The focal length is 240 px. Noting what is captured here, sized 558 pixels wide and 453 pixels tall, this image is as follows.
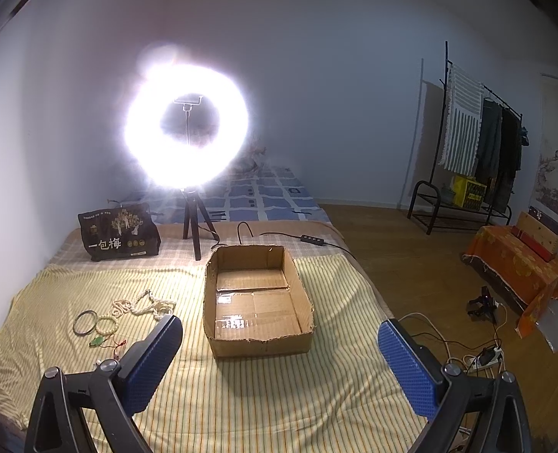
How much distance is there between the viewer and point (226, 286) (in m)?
0.50

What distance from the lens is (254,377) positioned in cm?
31.1

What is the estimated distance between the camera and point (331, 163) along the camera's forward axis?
1.94 m

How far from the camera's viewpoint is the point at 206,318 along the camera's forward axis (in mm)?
355

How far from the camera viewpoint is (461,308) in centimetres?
90.3

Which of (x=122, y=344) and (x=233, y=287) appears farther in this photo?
(x=233, y=287)

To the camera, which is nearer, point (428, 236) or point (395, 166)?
point (428, 236)

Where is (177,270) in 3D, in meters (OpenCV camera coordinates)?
(-0.249, 0.106, 0.535)

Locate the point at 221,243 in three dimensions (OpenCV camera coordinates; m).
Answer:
(-0.169, 0.050, 0.682)

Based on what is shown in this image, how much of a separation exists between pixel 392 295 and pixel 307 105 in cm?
149.8

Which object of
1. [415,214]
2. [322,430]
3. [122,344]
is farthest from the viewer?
[415,214]

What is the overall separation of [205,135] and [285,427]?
0.60 m

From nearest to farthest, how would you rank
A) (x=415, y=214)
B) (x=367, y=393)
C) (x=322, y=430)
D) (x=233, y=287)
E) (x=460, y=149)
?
(x=322, y=430) < (x=367, y=393) < (x=233, y=287) < (x=460, y=149) < (x=415, y=214)

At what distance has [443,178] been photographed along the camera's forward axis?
6.179 feet

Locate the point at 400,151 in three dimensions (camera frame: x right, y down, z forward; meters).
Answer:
(1.130, -0.725, 1.922)

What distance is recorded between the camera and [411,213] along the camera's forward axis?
79.43 inches

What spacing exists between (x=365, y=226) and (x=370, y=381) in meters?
1.50

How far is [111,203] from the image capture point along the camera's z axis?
0.96 metres

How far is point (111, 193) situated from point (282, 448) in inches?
48.27

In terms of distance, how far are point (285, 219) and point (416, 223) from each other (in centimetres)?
155.7

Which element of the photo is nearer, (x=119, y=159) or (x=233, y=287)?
(x=233, y=287)

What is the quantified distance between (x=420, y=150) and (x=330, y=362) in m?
2.27

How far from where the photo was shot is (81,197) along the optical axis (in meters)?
0.71
